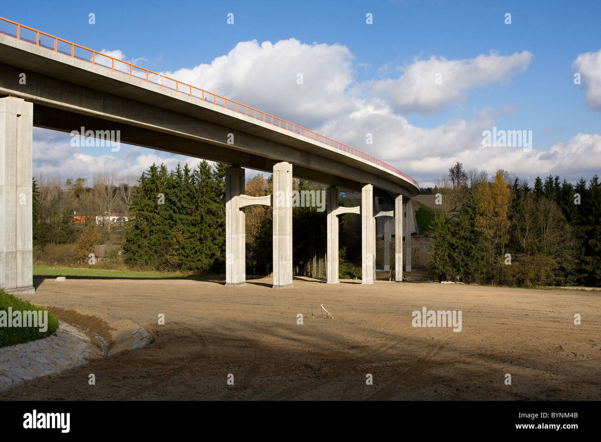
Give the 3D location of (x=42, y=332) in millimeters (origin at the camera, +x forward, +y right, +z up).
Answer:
(13398, -7912, -3421)

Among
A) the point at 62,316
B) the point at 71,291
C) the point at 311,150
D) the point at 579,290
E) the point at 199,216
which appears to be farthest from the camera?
the point at 199,216

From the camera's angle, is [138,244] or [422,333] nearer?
[422,333]

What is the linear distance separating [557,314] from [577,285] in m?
31.0

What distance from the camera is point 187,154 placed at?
29797 millimetres

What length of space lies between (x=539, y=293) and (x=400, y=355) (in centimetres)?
2688

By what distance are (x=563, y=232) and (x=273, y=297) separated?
35.5 m

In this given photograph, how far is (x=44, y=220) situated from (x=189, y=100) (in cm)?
5410

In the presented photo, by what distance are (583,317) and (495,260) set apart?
29.4 metres

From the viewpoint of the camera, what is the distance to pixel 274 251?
111 feet

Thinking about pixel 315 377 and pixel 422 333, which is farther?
pixel 422 333

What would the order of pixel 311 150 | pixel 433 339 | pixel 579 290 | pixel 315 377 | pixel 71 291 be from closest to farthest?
pixel 315 377, pixel 433 339, pixel 71 291, pixel 311 150, pixel 579 290

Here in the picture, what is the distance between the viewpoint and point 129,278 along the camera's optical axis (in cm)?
4275

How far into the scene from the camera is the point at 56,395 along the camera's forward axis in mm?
8758

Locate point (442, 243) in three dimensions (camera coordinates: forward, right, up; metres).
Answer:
(49.78, 16.13, -2.61)

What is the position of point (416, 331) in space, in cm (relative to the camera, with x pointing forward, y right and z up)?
(1611, 428, -408)

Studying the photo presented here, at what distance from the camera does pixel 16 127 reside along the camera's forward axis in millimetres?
20562

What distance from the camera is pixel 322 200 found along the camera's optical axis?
216 ft

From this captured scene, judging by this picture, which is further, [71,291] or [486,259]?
[486,259]

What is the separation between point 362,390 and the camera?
9242 millimetres

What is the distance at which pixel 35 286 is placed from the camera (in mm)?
26438

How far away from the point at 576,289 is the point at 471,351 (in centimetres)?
3766

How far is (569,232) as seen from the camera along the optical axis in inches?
1843
